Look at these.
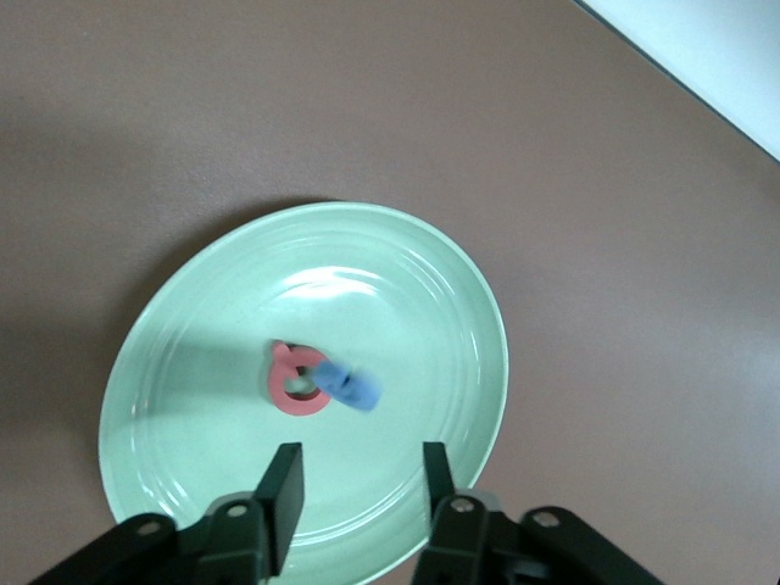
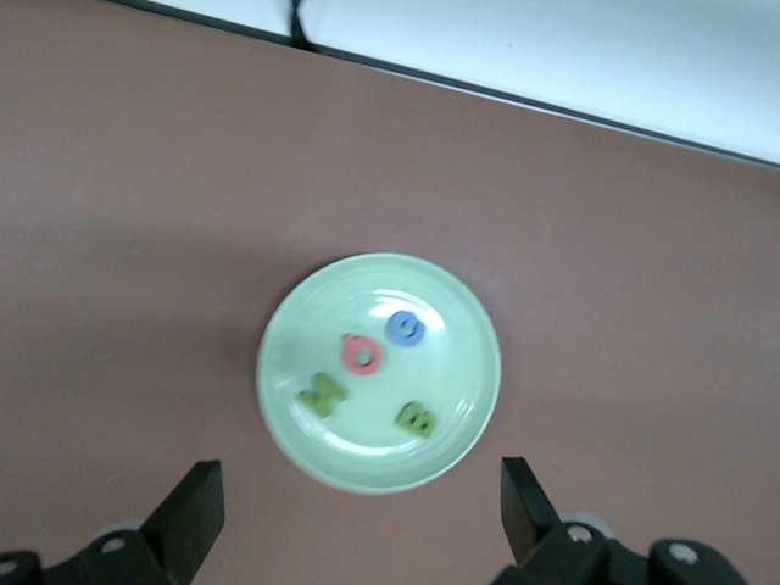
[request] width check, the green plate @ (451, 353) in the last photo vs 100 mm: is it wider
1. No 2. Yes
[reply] 2
